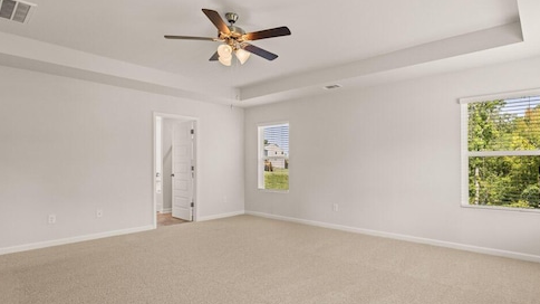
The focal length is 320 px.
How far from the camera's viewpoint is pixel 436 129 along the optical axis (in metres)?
4.35

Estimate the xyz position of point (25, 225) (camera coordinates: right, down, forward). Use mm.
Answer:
(-3298, 995, 4465)

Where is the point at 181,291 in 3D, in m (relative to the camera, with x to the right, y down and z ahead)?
(-0.81, 1.28, 2.92)

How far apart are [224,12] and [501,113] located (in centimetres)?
361

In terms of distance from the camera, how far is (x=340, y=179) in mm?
5521

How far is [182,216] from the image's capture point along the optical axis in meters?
6.82

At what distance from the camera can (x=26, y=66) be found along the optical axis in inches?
171

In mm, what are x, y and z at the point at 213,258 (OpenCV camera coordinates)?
(-684, 1314, 3904)

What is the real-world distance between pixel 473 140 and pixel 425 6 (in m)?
2.09

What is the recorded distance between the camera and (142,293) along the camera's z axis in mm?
2884

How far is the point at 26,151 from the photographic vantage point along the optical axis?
178 inches

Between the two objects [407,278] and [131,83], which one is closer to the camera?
[407,278]

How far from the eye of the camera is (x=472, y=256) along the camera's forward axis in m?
3.77

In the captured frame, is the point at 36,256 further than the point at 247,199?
No

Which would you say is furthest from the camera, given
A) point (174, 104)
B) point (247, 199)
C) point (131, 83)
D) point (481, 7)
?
point (247, 199)

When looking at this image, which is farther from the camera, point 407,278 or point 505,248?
point 505,248

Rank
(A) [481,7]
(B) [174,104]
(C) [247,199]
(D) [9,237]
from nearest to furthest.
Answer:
(A) [481,7] < (D) [9,237] < (B) [174,104] < (C) [247,199]

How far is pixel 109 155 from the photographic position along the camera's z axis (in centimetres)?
530

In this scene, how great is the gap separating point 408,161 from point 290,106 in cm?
262

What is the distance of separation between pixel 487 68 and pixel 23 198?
6.35 meters

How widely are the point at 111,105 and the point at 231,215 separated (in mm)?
3222

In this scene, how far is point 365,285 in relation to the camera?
9.68 ft

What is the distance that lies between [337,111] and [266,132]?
191cm
